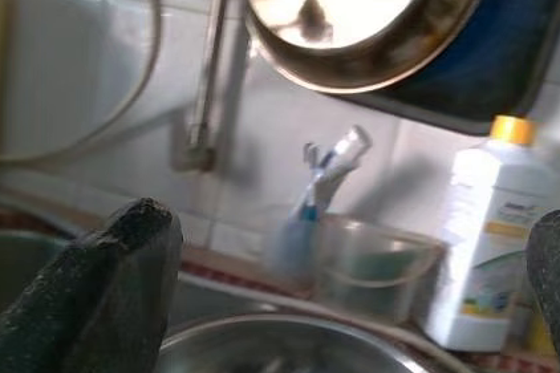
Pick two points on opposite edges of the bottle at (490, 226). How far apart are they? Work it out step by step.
Physical span ≈ 22.9 cm
Edges: (460, 349), (518, 118)
Span in pixels = √((518 - 460)² + (349 - 118)²) = 238 px
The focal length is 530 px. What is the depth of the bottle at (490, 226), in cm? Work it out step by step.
Depth = focal length × physical span / span in pixels = 530 × 22.9 / 238 = 51.0 cm
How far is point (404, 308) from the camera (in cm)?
51.9
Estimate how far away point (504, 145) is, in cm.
50.8
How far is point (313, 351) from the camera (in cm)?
23.8
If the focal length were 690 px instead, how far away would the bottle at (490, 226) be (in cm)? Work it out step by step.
Depth = focal length × physical span / span in pixels = 690 × 22.9 / 238 = 66.4 cm
